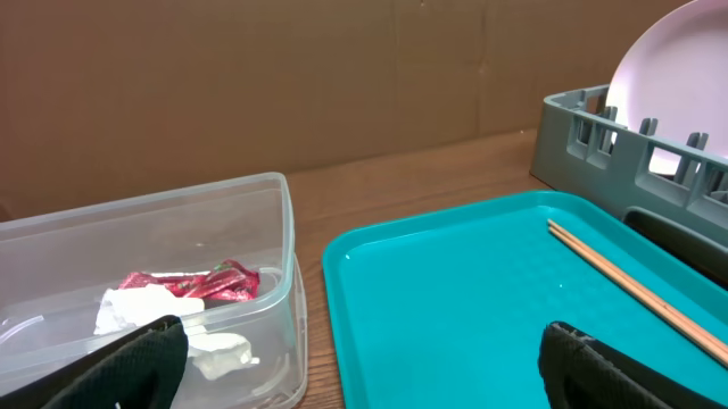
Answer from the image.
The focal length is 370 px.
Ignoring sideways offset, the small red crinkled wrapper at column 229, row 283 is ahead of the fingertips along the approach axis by 19.4 centimeters.
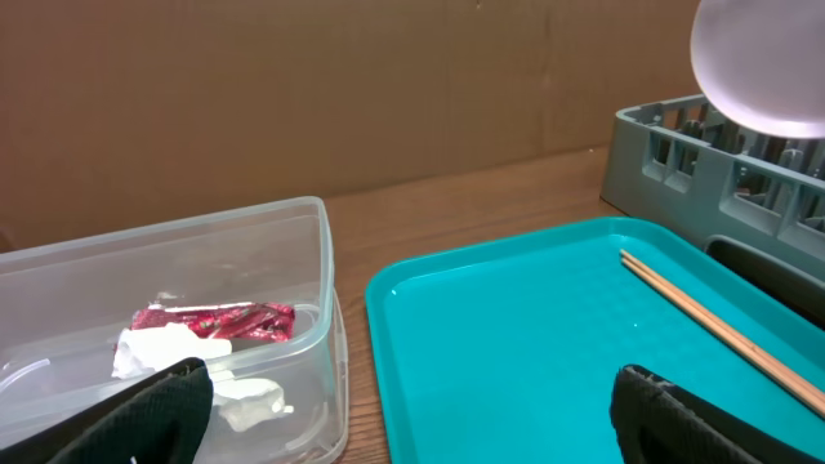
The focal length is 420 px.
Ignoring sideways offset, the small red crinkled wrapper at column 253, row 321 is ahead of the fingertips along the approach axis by 19.5 centimeters.
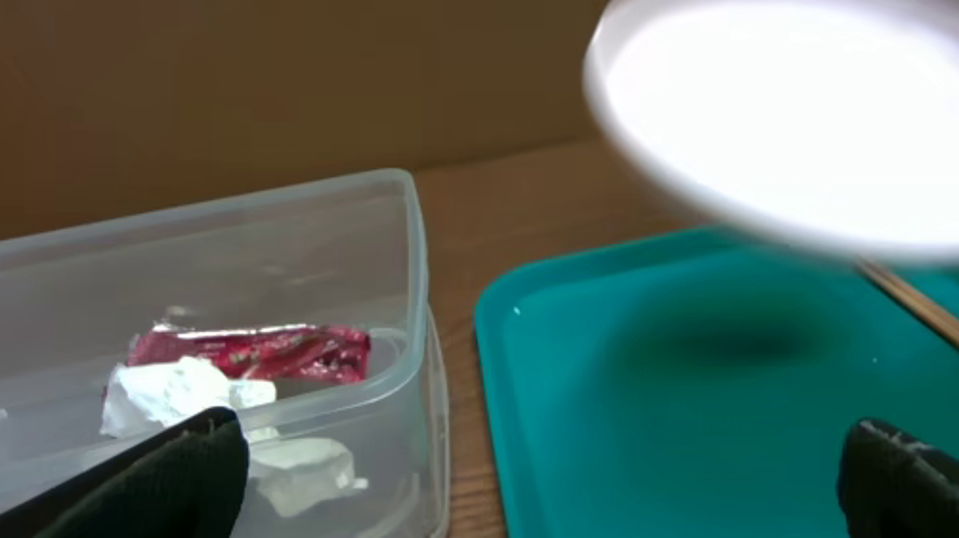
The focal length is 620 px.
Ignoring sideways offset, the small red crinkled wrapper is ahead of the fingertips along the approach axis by 19.4 centimeters.
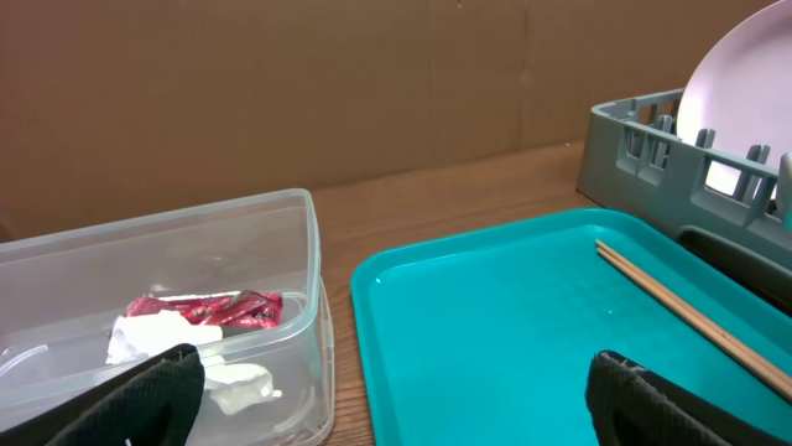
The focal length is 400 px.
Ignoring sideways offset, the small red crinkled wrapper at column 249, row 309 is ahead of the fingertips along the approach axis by 19.5 centimeters.
